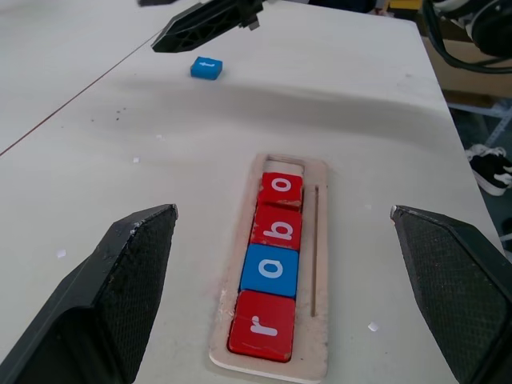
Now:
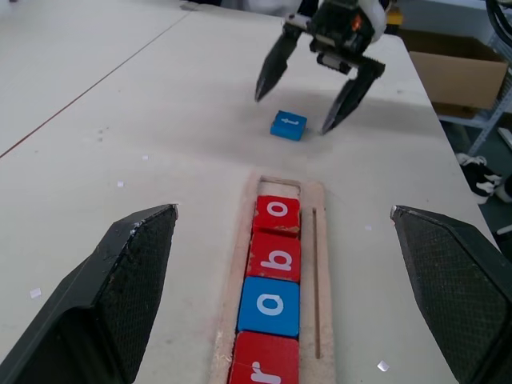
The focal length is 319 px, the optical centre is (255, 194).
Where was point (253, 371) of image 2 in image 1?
[252, 324]
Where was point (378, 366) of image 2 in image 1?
[369, 326]
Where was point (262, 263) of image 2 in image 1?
[264, 232]
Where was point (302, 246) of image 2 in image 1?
[303, 219]
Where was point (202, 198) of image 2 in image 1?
[211, 175]
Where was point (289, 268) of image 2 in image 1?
[289, 237]
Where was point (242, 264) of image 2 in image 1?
[247, 233]
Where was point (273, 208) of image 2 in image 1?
[277, 184]
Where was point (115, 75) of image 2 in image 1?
[131, 60]
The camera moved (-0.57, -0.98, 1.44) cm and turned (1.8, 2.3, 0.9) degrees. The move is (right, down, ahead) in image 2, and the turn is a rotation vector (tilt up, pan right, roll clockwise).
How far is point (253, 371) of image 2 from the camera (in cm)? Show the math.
In image 1: (252, 324)
Lens distortion: small
With the camera's turn undone = (252, 324) rotated by (-1.8, -2.3, -0.9) degrees = (241, 336)
Disparity in y = 336 - 371 = -35 px
Pixels from centre = 336 - 194 = 142 px
Depth = (focal length · move down - pixels from centre · move ahead) / disparity = (319 · (-0.98) - 142 · 1.44) / (-35) = (-312.62 - 204.48) / (-35) = -517.1 / (-35) = 14.8 cm
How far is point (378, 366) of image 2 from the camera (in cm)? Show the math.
In image 1: (369, 326)
Lens distortion: small
With the camera's turn undone = (369, 326) rotated by (-1.8, -2.3, -0.9) degrees = (358, 334)
Disparity in y = 334 - 366 = -32 px
Pixels from centre = 334 - 194 = 140 px
Depth = (focal length · move down - pixels from centre · move ahead) / disparity = (319 · (-0.98) - 140 · 1.44) / (-32) = (-312.62 - 201.6) / (-32) = -514.22 / (-32) = 16.1 cm
